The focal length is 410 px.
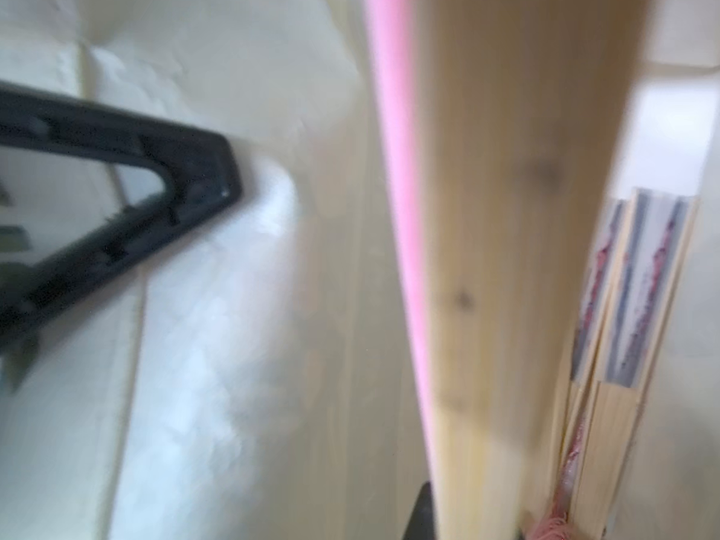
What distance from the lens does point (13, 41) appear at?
107 mm

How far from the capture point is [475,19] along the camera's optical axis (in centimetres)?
3.3

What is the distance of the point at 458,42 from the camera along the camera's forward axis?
0.035 meters

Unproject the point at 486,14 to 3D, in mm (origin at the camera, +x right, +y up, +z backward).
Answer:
(11, 20, -33)

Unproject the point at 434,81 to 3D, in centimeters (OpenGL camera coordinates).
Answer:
(0.7, 1.6, -3.7)

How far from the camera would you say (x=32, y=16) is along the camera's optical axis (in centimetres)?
10.6

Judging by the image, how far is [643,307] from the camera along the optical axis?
197mm

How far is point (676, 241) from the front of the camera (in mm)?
179

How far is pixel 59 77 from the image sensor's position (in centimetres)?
10.9

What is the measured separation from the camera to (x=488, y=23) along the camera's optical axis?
0.110ft

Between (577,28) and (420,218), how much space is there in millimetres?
21

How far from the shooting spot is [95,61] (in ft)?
0.363

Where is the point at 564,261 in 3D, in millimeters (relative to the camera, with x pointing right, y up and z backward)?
(22, 1, -41)
